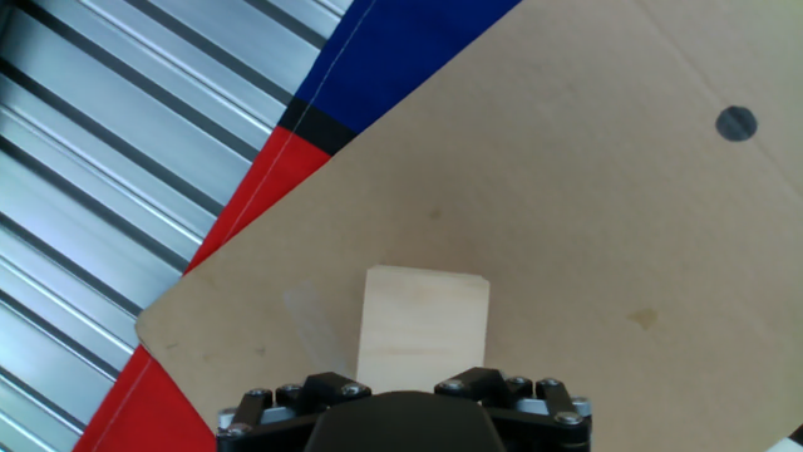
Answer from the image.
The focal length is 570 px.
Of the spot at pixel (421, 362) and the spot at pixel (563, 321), the spot at pixel (421, 362) is higher.
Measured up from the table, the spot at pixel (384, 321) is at 5.9 cm.
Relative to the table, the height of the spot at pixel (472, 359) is 5.9 cm.
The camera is 33.4 cm above the table.
